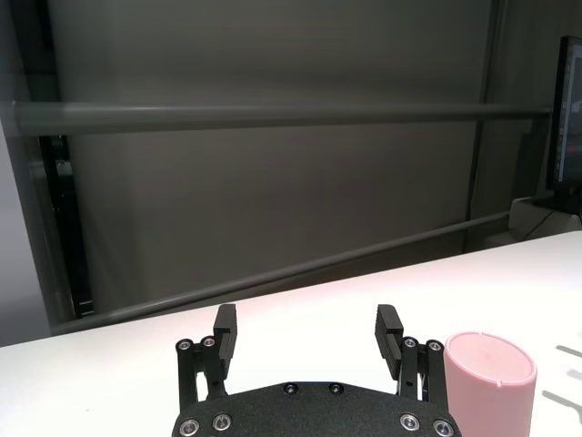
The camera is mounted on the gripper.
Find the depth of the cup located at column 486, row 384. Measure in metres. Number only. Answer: 0.203
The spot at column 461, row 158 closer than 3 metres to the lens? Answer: yes
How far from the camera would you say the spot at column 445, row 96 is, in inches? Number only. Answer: 48.2
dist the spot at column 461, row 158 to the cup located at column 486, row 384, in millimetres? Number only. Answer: 1307
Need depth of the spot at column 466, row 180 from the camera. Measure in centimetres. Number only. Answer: 139.8
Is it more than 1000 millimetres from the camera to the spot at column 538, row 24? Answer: yes
